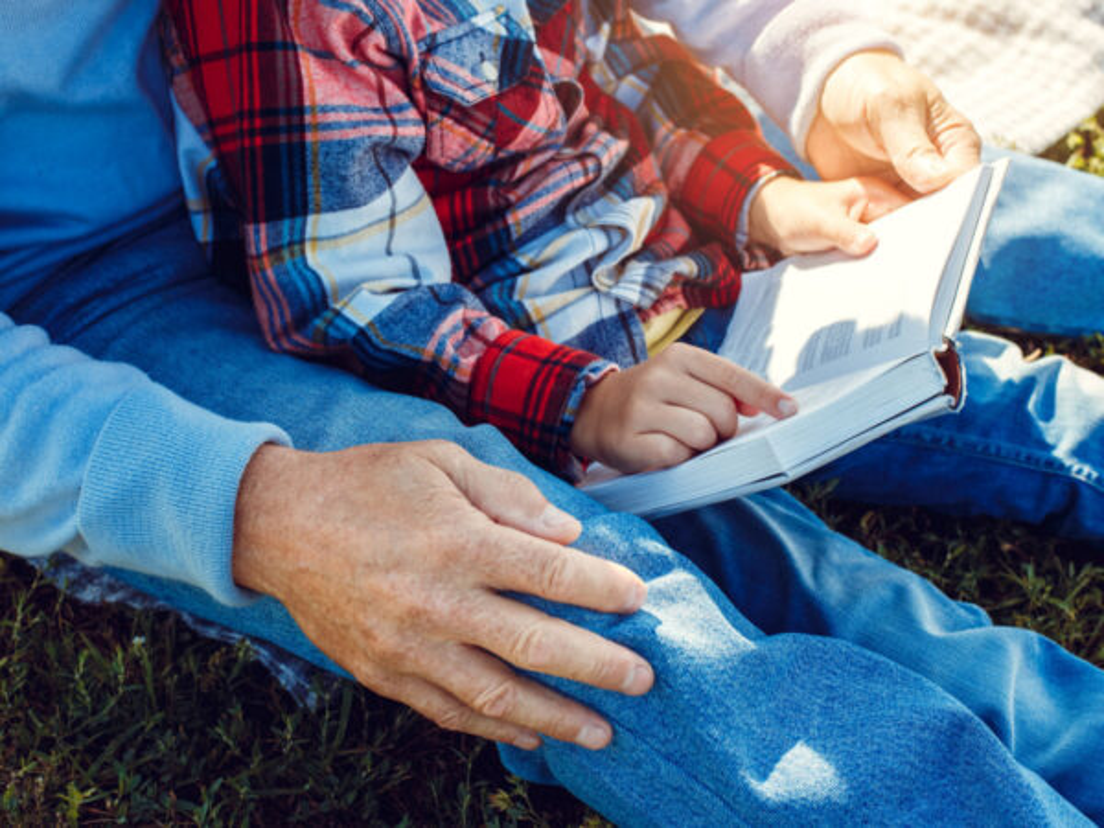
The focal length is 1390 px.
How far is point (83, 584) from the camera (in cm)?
80.4
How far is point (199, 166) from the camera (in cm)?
73.3
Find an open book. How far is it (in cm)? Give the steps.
Pixel: (836, 350)
Edge pixels: (637, 512), (1005, 170)
Apparent size = √((1005 − 637)² + (512 − 170)²) = 502 px
Actual size ≈ 25.0 cm
Distance from the camera = focal length × actual size / apparent size = 1390 × 25.0 / 502 = 69.2 cm
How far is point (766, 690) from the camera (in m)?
0.606
